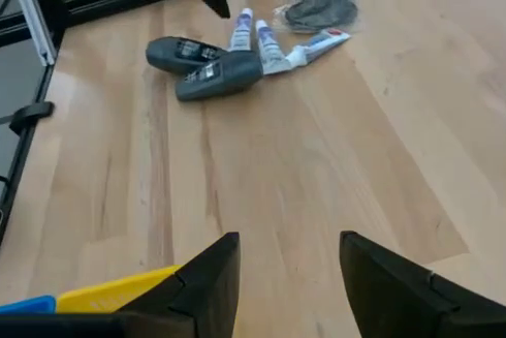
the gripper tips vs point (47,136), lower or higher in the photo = lower
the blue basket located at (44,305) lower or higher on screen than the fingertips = lower
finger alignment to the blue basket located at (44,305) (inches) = left: 6; down: 4
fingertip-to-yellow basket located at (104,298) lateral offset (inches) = left: 5
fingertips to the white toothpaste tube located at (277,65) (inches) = 14
